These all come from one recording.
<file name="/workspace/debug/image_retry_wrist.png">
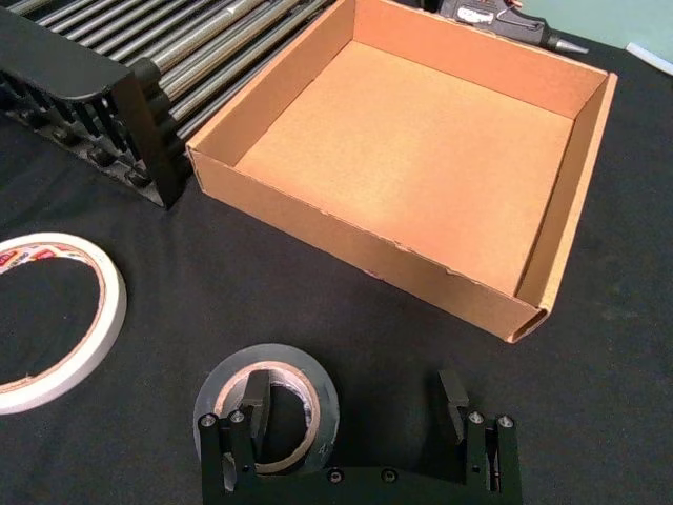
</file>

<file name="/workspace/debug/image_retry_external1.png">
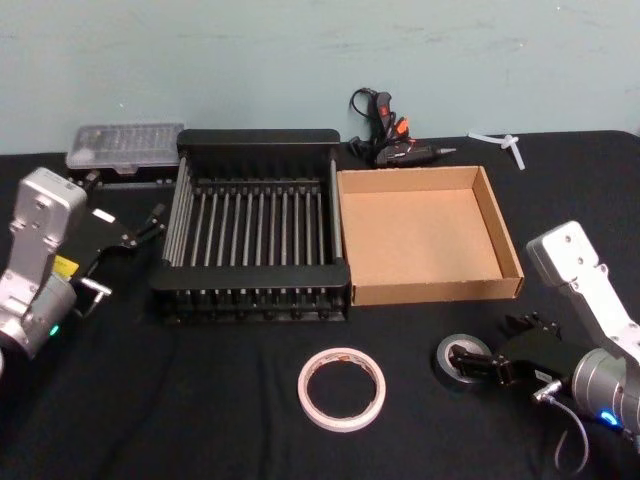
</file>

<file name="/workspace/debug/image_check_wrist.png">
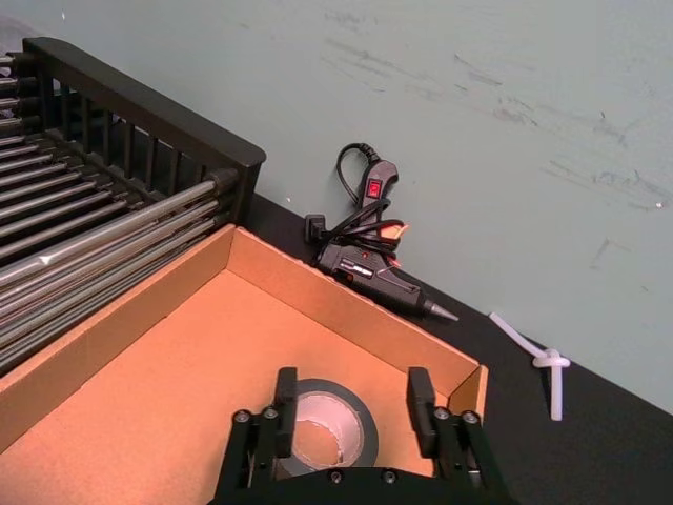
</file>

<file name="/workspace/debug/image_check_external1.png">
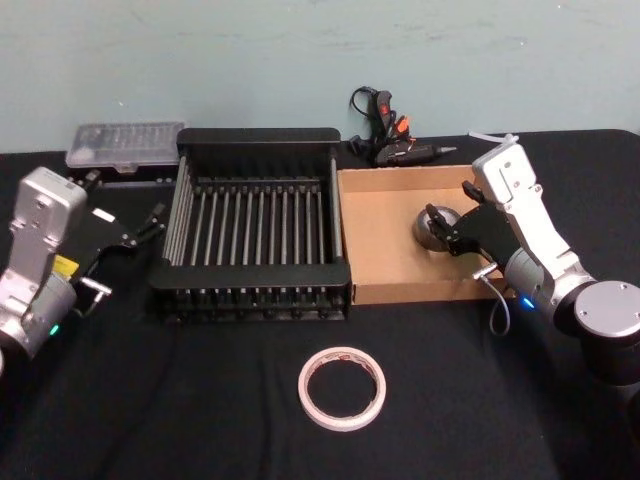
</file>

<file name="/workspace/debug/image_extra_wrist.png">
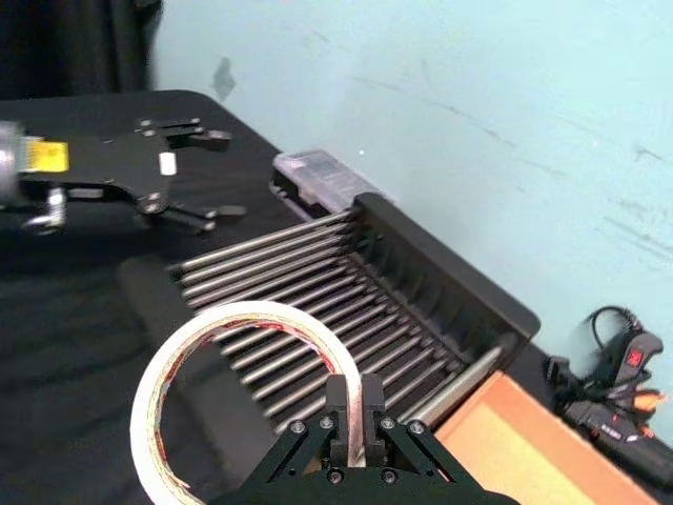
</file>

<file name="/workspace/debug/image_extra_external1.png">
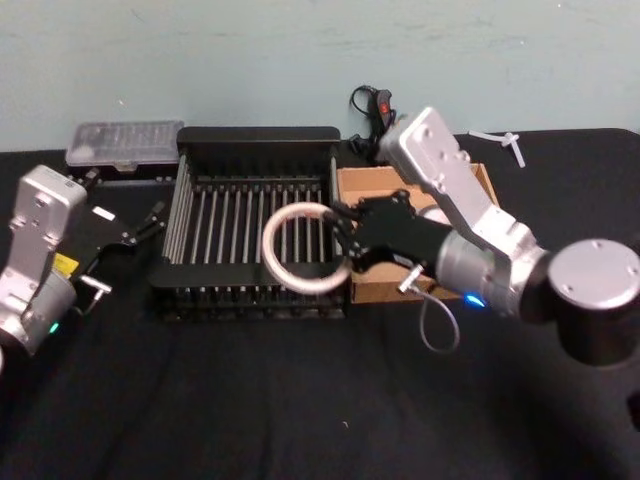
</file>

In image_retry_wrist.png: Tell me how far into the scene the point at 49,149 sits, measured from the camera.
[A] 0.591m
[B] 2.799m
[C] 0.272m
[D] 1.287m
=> [C]
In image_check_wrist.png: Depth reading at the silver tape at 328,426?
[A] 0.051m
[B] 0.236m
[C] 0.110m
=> [B]
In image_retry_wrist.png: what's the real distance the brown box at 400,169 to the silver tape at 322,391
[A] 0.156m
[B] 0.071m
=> [A]
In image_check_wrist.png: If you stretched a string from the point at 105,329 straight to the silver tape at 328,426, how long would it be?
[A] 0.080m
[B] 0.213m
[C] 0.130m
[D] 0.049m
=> [C]
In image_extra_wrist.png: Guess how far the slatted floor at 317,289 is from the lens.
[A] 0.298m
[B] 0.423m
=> [B]
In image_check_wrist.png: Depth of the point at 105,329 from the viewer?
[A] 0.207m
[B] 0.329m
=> [A]
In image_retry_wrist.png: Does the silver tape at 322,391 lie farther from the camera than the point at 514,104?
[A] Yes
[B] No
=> [B]
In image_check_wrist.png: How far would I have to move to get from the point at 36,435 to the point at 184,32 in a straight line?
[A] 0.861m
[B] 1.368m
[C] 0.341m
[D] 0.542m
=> [C]
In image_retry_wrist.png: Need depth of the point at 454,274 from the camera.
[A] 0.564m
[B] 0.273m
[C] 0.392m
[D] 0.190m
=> [D]
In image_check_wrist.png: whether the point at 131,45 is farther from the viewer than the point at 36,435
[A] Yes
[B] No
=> [A]
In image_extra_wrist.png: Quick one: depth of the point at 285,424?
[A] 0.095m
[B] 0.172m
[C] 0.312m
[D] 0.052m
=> [C]
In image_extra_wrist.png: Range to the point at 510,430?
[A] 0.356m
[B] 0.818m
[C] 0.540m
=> [A]
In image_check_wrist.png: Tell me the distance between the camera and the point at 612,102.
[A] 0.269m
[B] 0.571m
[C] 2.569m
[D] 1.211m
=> [A]
